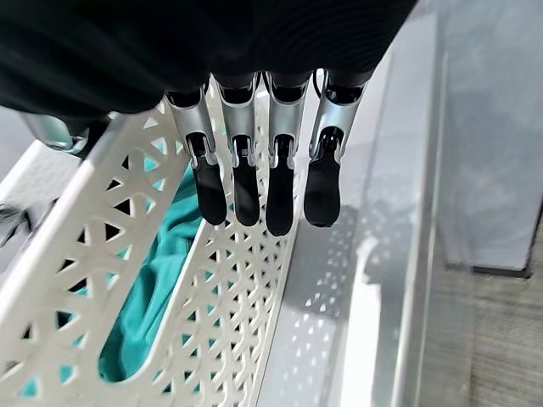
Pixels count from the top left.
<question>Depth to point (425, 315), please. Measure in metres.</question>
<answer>The camera is separated from point (425, 315) by 0.161 m.</answer>
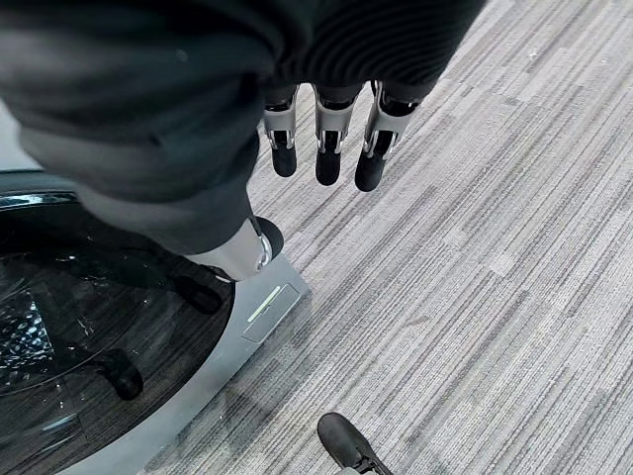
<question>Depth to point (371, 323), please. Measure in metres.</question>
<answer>The camera is separated from point (371, 323) by 0.704 m.</answer>
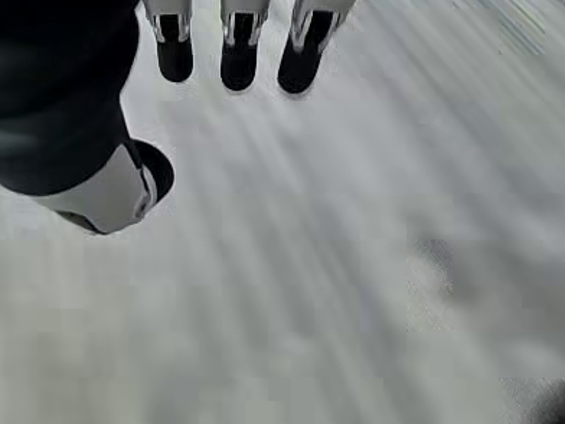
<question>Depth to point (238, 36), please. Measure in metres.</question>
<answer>The camera is separated from point (238, 36) by 0.154 m.</answer>
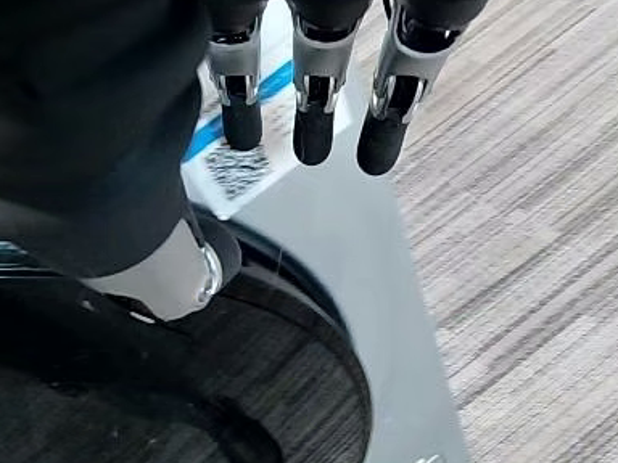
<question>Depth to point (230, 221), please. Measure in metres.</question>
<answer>The camera is separated from point (230, 221) by 0.200 m.</answer>
